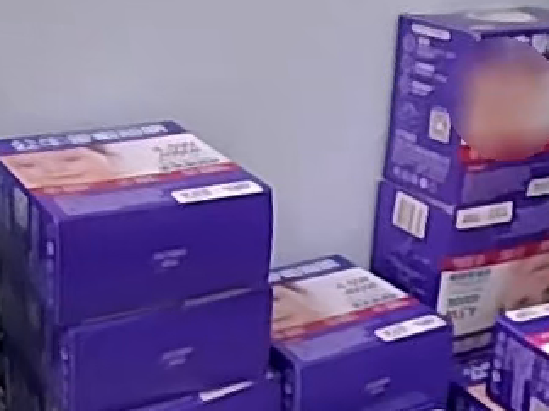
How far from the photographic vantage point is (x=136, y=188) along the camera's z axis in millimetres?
414

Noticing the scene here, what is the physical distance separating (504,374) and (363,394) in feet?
0.26

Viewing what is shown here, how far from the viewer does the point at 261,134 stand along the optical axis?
1026mm

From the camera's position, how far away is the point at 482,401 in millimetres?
552

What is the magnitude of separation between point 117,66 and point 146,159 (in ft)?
1.49

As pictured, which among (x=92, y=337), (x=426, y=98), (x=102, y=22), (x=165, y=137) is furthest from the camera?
(x=102, y=22)

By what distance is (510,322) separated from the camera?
526 mm

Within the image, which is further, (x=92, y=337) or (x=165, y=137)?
(x=165, y=137)

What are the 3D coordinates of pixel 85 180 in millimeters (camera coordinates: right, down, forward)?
(-81, -11, 421)

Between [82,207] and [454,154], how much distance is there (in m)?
0.23

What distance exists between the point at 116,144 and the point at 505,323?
223 millimetres

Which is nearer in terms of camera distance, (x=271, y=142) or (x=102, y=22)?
(x=102, y=22)

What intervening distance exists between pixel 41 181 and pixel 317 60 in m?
0.68

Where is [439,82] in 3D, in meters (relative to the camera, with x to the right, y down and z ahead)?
(0.087, -0.066, 0.537)

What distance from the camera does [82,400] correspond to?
16.34 inches

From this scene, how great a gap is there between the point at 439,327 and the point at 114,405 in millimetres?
185

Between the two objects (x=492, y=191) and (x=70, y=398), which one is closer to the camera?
(x=70, y=398)

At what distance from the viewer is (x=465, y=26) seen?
52.9cm

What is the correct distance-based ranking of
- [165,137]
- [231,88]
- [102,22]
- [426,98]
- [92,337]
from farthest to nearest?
[231,88], [102,22], [426,98], [165,137], [92,337]

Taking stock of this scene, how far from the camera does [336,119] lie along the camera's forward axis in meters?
1.07

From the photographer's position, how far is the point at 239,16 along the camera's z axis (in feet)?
3.25

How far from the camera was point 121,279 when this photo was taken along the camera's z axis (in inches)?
15.75

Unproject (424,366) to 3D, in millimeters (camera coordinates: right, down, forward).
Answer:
(77, 83, 521)
